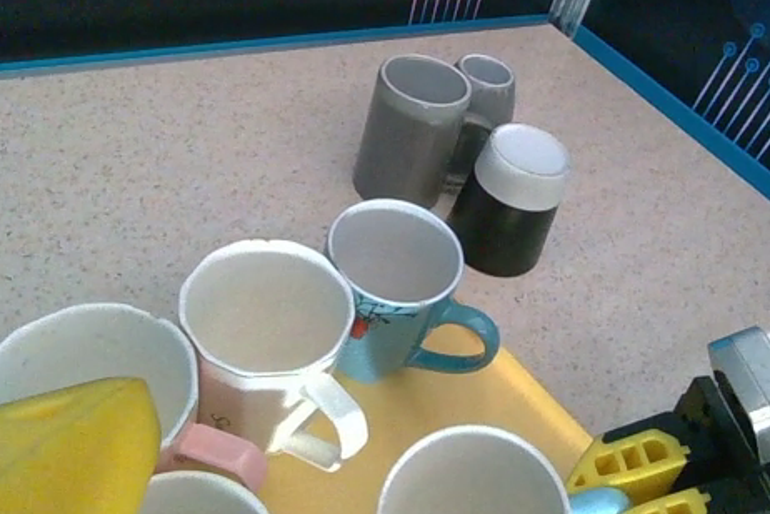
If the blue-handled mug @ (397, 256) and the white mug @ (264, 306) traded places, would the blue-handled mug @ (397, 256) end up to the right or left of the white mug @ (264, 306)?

left

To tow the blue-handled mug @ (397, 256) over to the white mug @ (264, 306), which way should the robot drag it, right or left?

left

